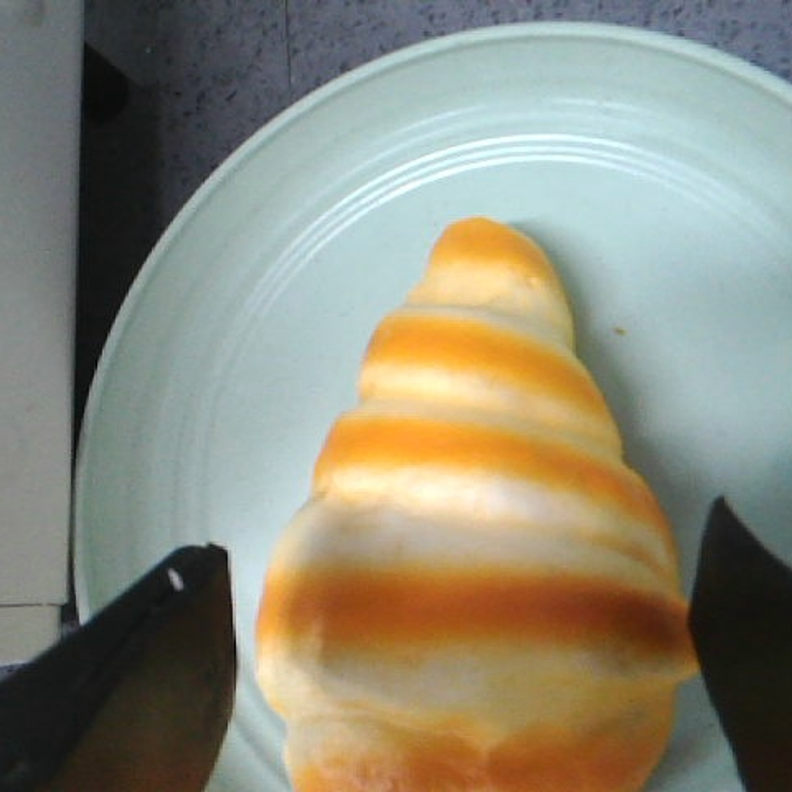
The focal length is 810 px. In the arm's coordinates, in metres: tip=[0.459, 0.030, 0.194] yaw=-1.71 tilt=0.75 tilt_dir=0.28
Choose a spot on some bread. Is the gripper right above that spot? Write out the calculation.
Bread: pixel (471, 626)
Spot straight below the gripper: (486, 602)
Offset right in the image ≈ -0.003 m
Offset up in the image ≈ -0.005 m
Image right, in the arm's axes = (cos(yaw), sin(yaw)) = (cos(-1.71), sin(-1.71)) = (-0.139, -0.990)
Image up, in the arm's axes = (-sin(yaw), cos(yaw)) = (0.990, -0.139)
Move = offset right × image right + offset up × image up = -0.003 × (-0.139, -0.990) + (-0.005) × (0.990, -0.139) = (-0.005, 0.004) m
Target = tip + move = (0.459, 0.030) + (-0.005, 0.004) = (0.454, 0.034) m
Distance to move = √((-0.005)² + 0.004²) = 0.006 m
Lined up (within 0.02 m)? 0.006 < 0.02, so yes
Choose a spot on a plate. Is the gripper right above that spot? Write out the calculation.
Plate: pixel (771, 292)
Spot straight below the gripper: (486, 602)
Offset right in the image ≈ 0.048 m
Offset up in the image ≈ 0.063 m
Image right, in the arm's axes = (cos(yaw), sin(yaw)) = (cos(-1.71), sin(-1.71)) = (-0.139, -0.990)
Image up, in the arm's axes = (-sin(yaw), cos(yaw)) = (0.990, -0.139)
Move = offset right × image right + offset up × image up = 0.048 × (-0.139, -0.990) + 0.063 × (0.990, -0.139) = (0.056, -0.056) m
Target = tip + move = (0.459, 0.030) + (0.056, -0.056) = (0.515, -0.026) m
Distance to move = √(0.056² + (-0.056)²) = 0.079 m
Lined up (within 0.02 m)? 0.079 ≥ 0.02, so no
